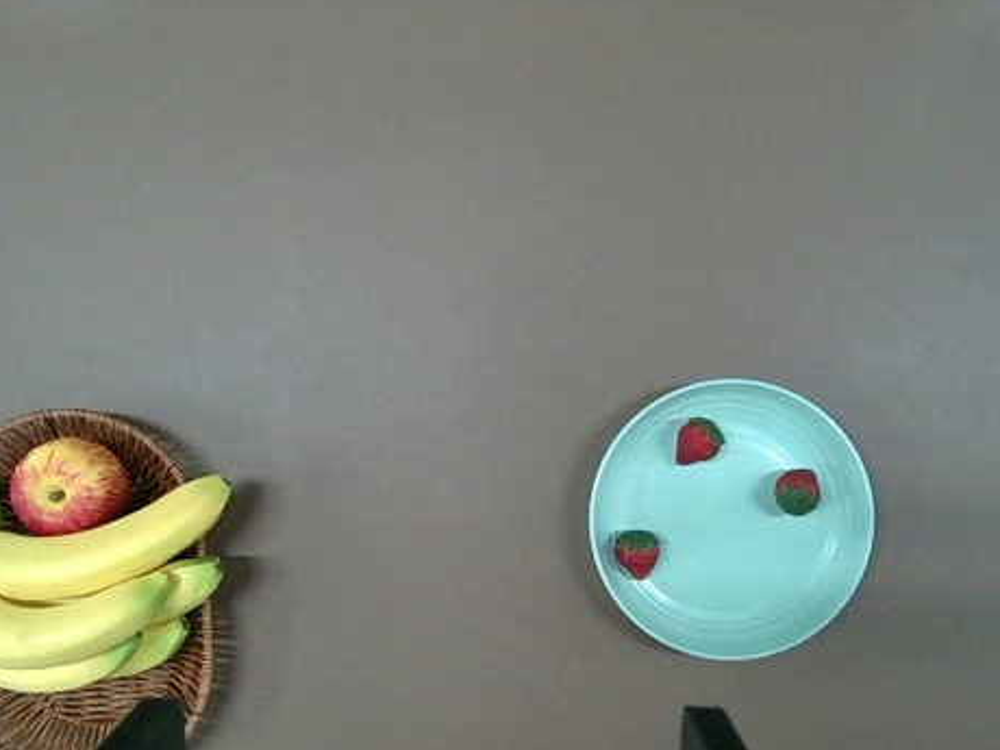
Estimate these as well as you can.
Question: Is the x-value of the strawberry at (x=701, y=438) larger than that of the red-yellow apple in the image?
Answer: yes

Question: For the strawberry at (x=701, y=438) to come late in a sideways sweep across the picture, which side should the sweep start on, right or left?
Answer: left

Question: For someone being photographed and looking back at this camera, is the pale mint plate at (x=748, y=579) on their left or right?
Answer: left

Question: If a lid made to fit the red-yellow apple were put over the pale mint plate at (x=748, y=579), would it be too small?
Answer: yes

